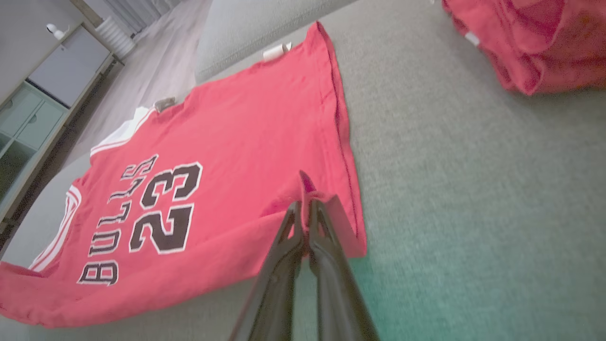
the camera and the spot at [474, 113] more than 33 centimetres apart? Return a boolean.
false
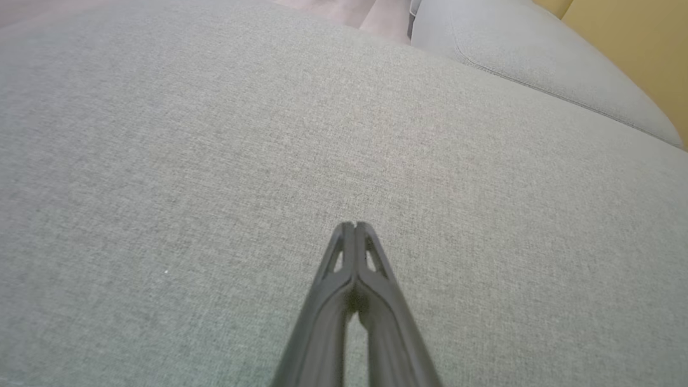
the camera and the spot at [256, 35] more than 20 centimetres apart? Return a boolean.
true
